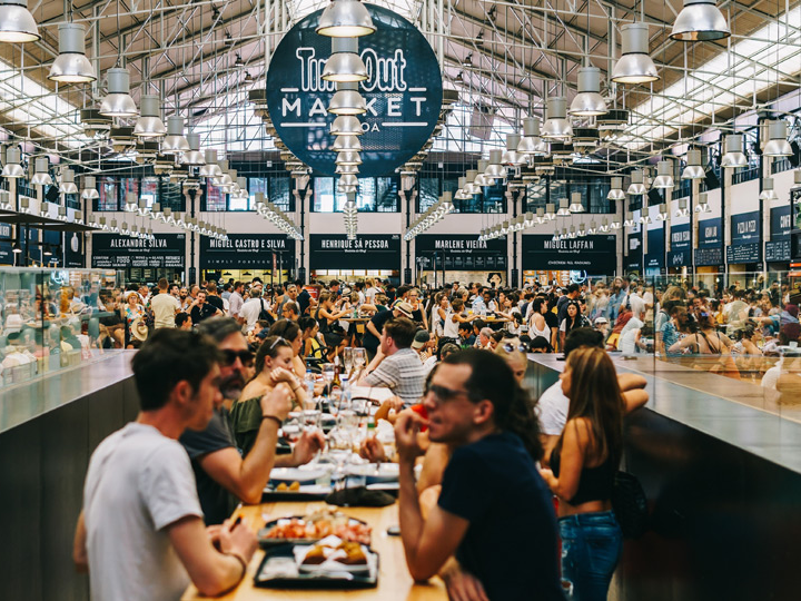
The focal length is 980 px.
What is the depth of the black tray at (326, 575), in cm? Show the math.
Edges: (257, 567), (379, 567)
Actual span ≈ 33.5 cm
Span in the image = 379 - 257 = 122 px
Depth = focal length * actual span / span in the image = 980 * 33.5 / 122 = 269.1 cm
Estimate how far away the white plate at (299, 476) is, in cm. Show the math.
Edges: (270, 474), (329, 476)
Actual span ≈ 23.6 cm
Span in the image = sqrt((329 - 270)^2 + (476 - 474)^2) = 59 px
Depth = focal length * actual span / span in the image = 980 * 23.6 / 59 = 392.0 cm
